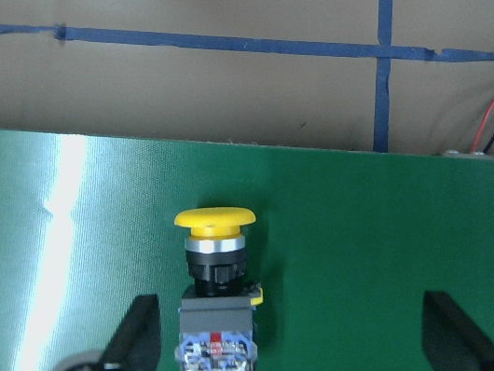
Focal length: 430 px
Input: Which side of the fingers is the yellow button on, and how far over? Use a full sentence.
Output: The lateral shift required before the jaws line up with the yellow button is 31 millimetres to the left.
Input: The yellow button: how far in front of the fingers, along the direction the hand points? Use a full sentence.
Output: The forward offset of the yellow button from the gripper's fingertips along the tool axis is 51 millimetres.
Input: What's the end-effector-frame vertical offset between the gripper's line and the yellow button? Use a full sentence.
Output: The TCP, moving up or down in the tool frame to center on the yellow button, needs to go 17 millimetres up.
